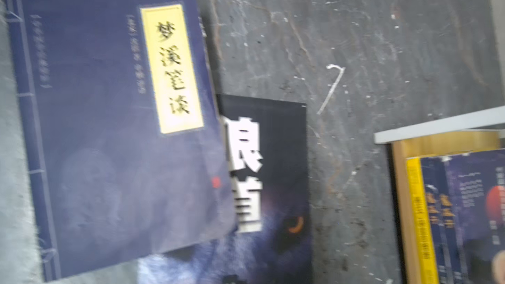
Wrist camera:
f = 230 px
open gripper how much for the yellow label at 173,75? (Unit: cm)
3 centimeters
quick check: the black book at 274,201 or the yellow label at 173,75 closer to cam?
The yellow label
How much does the yellow label at 173,75 measure along its longest side? (Unit: cm)
9 centimeters
If you stretched a string from the black book at 274,201 straight to the yellow label at 173,75, how long would it be? (Unit: cm)
13 centimeters
